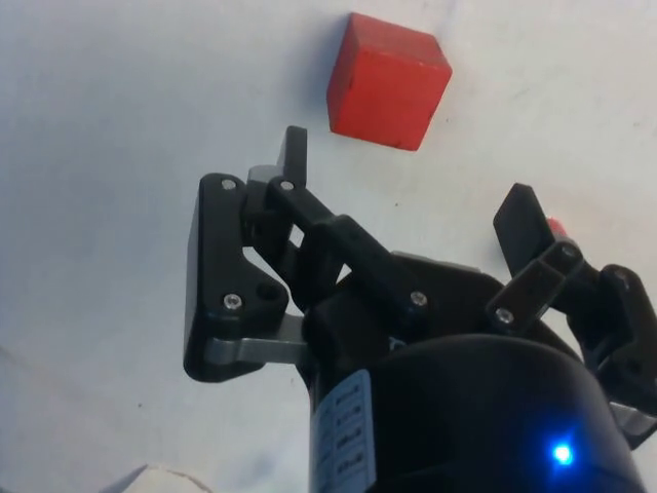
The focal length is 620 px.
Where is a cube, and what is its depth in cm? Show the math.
Pixel: (387, 81)
Endpoints: (371, 141), (405, 28)
Apparent size = √((405 - 371)² + (141 - 28)²) = 118 px
Physical size ≈ 6.5 cm
Distance from the camera = focal length · physical size / apparent size = 620 · 6.5 / 118 = 34.2 cm
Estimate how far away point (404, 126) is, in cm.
33.8
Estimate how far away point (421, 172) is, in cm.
41.4
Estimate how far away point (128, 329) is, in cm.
48.8
